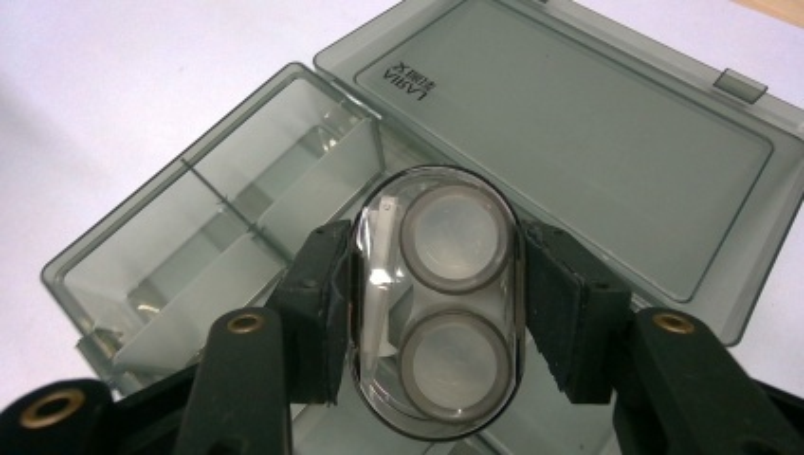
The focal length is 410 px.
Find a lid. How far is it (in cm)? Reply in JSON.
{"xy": [638, 146], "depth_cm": 19.4}
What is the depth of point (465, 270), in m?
0.084
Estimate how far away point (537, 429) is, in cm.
15.4
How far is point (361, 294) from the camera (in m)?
0.087
